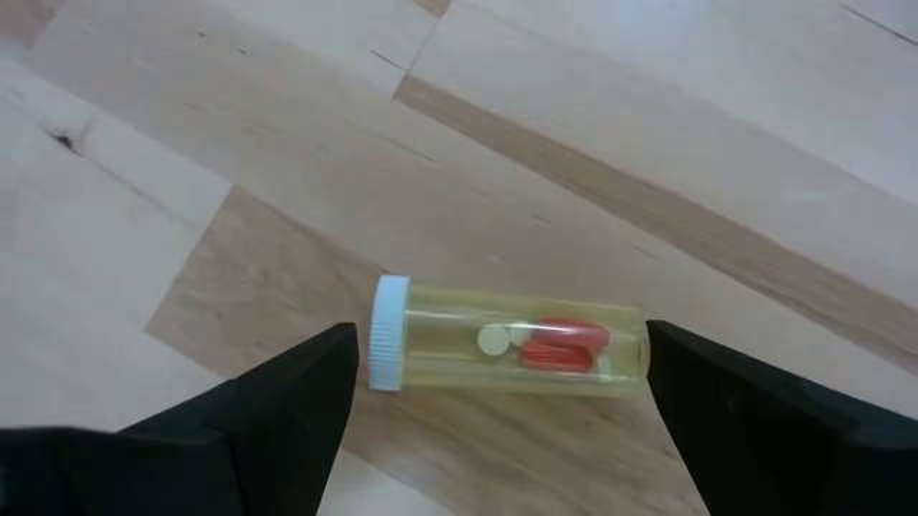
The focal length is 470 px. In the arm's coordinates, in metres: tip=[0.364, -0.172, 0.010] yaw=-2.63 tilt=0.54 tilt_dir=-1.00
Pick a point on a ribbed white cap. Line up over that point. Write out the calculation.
Ribbed white cap: at (387, 327)
Where the gripper would land: (505, 343)
Error right in the image: about -0.027 m
Error up in the image: about 0.004 m
Image right, in the arm's axes = (cos(yaw), sin(yaw)) = (cos(-2.63), sin(-2.63)) = (-0.872, -0.490)
Image up, in the arm's axes = (-sin(yaw), cos(yaw)) = (0.490, -0.872)
Move = error right * image right + error up * image up = -0.027 * (-0.872, -0.490) + 0.004 * (0.490, -0.872) = (0.026, 0.010) m
New position = tip + move = (0.364, -0.172) + (0.026, 0.010) = (0.390, -0.162) m
Distance to move = sqrt(0.026^2 + 0.010^2) = 0.028 m
Lined up to begin with (within 0.02 m)? 0.028 >= 0.02, so no
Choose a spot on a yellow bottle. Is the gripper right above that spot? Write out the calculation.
Yellow bottle: at (464, 338)
Where the gripper would land: (505, 343)
Error right in the image: about -0.010 m
Error up in the image: about 0.001 m
Image right, in the arm's axes = (cos(yaw), sin(yaw)) = (cos(-2.63), sin(-2.63)) = (-0.872, -0.490)
Image up, in the arm's axes = (-sin(yaw), cos(yaw)) = (0.490, -0.872)
Move = error right * image right + error up * image up = -0.010 * (-0.872, -0.490) + 0.001 * (0.490, -0.872) = (0.009, 0.004) m
New position = tip + move = (0.364, -0.172) + (0.009, 0.004) = (0.373, -0.168) m
Distance to move = sqrt(0.009^2 + 0.004^2) = 0.010 m
Lined up (within 0.02 m)? 0.010 < 0.02, so yes
